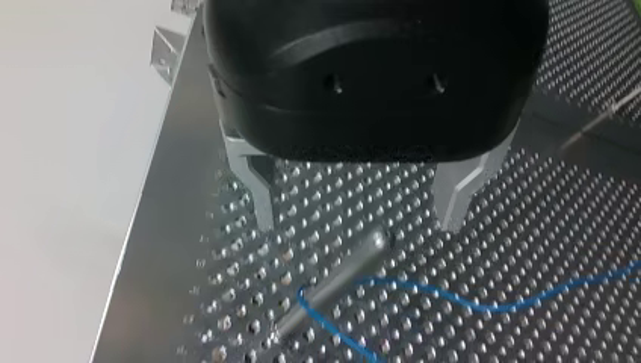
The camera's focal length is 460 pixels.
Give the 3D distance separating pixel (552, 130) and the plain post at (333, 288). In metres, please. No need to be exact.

roughly 0.46 m

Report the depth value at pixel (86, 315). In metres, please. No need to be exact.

It's roughly 0.29 m from the lens.

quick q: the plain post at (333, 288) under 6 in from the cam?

no

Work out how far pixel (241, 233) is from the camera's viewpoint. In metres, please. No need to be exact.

0.35 m or so.

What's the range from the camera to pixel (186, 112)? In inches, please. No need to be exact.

It's about 15 in away.

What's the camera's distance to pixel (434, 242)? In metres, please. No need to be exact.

It's 0.42 m away.

